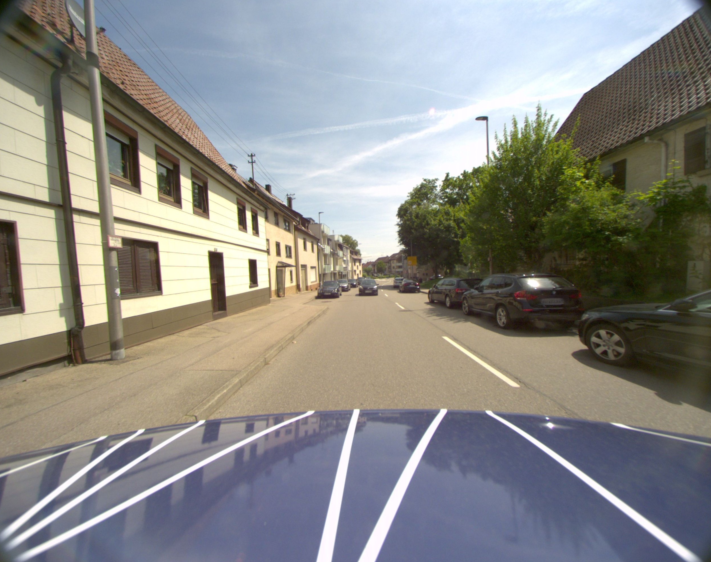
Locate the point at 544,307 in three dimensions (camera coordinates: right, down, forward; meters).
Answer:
(4.71, 0.66, 6.38)

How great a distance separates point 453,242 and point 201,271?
94.3 ft

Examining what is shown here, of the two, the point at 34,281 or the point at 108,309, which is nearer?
the point at 34,281

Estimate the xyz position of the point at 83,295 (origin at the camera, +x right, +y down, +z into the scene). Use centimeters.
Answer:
(-465, 25, 442)

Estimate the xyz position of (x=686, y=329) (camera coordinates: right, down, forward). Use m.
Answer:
(4.02, 0.59, 3.10)

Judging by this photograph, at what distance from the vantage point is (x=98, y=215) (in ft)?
13.8

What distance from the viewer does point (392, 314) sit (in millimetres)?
11716

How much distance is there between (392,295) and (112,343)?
20.8 meters

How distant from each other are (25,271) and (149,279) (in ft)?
7.39

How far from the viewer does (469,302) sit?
9.25 metres

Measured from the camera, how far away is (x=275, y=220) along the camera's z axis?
19.7 m

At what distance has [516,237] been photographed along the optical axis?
1080 centimetres

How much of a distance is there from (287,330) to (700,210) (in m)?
12.0

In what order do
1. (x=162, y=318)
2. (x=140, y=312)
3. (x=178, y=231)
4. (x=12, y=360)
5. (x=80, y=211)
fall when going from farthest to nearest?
1. (x=178, y=231)
2. (x=162, y=318)
3. (x=140, y=312)
4. (x=80, y=211)
5. (x=12, y=360)

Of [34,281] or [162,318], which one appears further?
[162,318]

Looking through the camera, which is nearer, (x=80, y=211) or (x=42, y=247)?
(x=42, y=247)

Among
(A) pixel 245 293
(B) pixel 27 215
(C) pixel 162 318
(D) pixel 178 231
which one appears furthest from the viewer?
(A) pixel 245 293

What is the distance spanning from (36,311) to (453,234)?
107ft

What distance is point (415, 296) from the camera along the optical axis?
2256 cm

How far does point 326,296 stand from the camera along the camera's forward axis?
20.1 metres

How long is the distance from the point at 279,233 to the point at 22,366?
1717cm

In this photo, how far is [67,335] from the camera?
4153 millimetres

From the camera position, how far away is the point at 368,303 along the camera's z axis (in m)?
16.8
